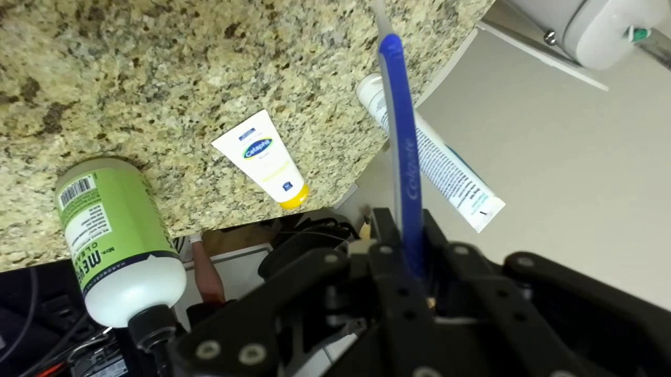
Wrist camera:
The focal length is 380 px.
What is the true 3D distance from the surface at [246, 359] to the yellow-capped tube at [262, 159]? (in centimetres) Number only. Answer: 33.0
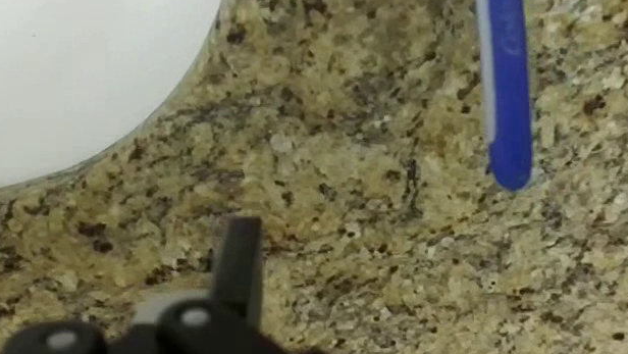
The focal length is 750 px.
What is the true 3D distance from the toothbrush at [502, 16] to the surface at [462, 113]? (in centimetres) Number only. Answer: 18.0
